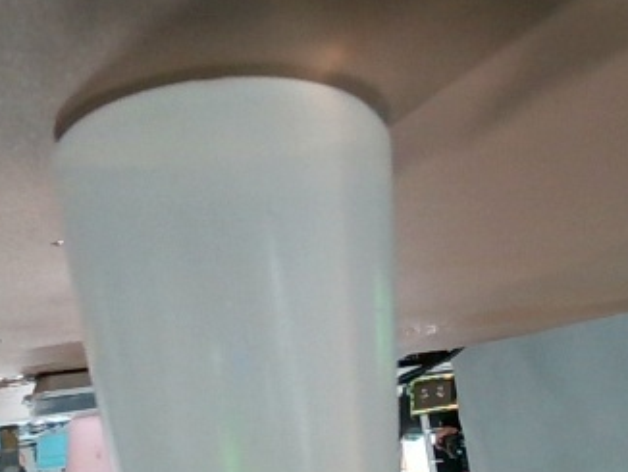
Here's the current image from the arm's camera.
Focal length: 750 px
Q: what is distance of the point at 569,49 to the camera
A: roughly 139 mm
Q: what is distance of the point at 166,26 to the camera
A: roughly 113 mm
Q: what is distance of the point at 54,409 to the camera
A: roughly 646 mm
Q: what is distance of the point at 185,243 to the camera
A: roughly 132 mm
Q: what is distance of the point at 420,191 to the camera
A: roughly 228 mm
Q: what is distance of the point at 349,295 to the camera
A: roughly 135 mm
Q: What's the camera's distance to the point at 164,108?
A: roughly 131 mm
Q: What's the length of the vector from the point at 54,409 to the point at 166,26?
A: roughly 598 mm
